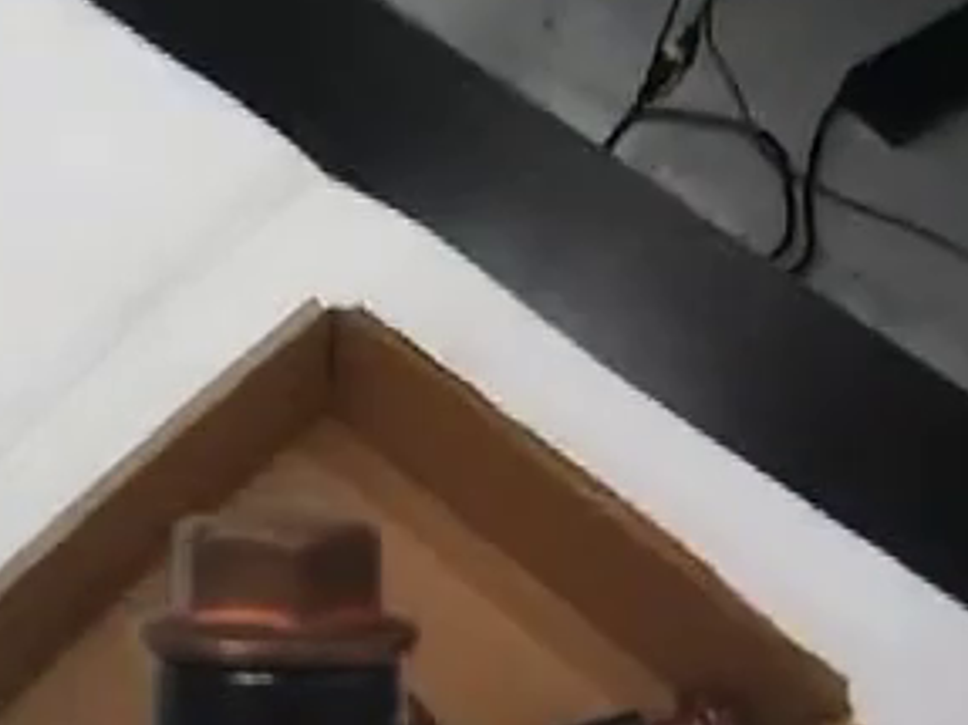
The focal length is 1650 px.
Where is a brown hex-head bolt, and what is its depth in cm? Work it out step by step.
Location: (268, 591)
Edges: (279, 514), (279, 665)
Span in the image = 665 - 514 = 151 px
Physical span ~ 1.1 cm
Depth = focal length * physical span / span in the image = 1650 * 1.1 / 151 = 12.0 cm
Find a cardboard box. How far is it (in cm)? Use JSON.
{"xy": [561, 608], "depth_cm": 38.1}
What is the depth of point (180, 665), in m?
0.113
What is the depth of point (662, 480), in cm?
41.3
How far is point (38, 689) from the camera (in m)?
0.369
